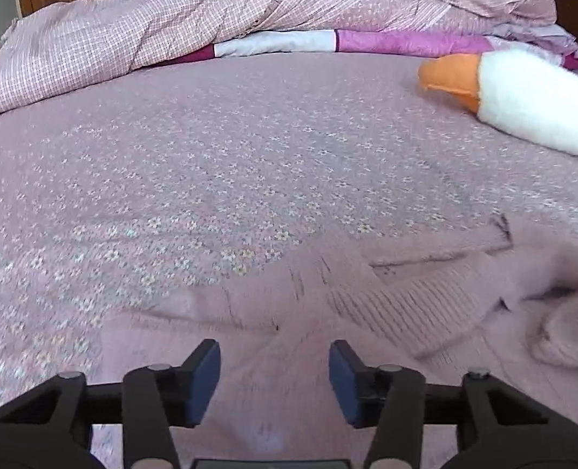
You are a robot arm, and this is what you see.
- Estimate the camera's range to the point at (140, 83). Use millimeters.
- 767 mm.
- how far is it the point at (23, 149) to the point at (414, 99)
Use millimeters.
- 659 mm.
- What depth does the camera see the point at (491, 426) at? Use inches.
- 2.8 in.
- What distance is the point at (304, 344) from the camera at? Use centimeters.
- 24.0 cm.
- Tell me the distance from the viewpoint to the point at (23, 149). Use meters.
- 0.551 m.
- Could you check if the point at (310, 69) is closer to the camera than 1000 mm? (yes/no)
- Yes.
